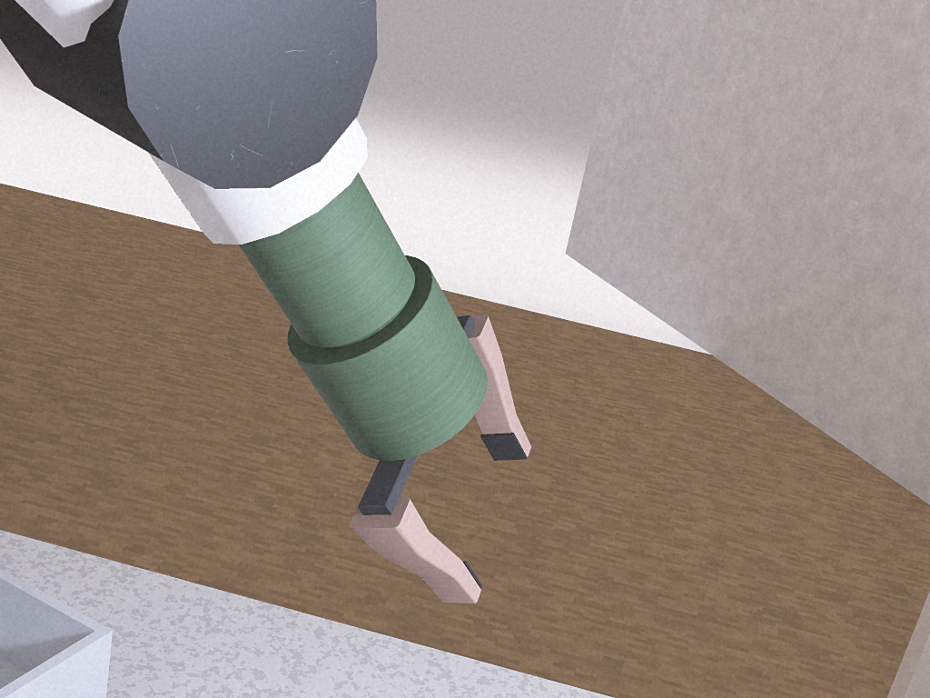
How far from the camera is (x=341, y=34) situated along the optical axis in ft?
1.176

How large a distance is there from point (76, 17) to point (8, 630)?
0.676 meters

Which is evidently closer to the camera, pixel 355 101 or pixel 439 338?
pixel 355 101

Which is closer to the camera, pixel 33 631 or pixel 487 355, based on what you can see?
pixel 487 355

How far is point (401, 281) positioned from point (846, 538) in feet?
11.137

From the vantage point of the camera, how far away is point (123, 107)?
0.325 meters

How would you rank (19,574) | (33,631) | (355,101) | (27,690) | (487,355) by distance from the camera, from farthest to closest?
(19,574), (33,631), (27,690), (487,355), (355,101)

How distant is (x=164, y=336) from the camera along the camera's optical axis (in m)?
3.973

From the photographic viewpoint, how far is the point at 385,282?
0.422 metres

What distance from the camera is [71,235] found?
4.797 m

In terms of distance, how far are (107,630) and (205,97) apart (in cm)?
59.4

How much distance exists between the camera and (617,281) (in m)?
5.668

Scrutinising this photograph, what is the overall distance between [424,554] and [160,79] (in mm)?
222

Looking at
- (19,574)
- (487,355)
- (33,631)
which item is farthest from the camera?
(19,574)

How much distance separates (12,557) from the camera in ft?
3.308

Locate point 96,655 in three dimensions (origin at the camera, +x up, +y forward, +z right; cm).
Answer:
(-22.5, 81.7, -27.0)

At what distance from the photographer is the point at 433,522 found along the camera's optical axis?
3.120 metres

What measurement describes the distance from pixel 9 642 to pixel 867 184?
12.785ft

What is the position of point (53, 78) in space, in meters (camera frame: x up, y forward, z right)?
(0.089, 0.367, -0.136)

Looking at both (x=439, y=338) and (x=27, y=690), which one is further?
(x=27, y=690)

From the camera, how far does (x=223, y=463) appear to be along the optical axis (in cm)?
319.7

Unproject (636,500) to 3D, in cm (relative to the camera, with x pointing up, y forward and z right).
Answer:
(-47.4, 349.1, 53.7)

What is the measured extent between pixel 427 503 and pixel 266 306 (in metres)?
1.543
